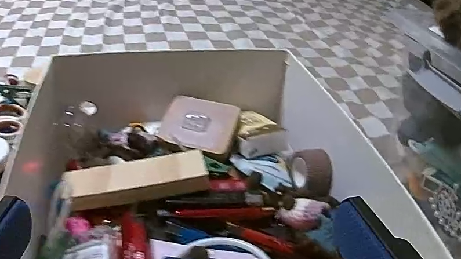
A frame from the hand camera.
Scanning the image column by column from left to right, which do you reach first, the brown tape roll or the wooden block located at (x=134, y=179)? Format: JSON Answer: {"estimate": "the wooden block"}
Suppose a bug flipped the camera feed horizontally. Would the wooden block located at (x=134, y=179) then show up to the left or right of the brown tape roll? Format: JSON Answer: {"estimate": "right"}
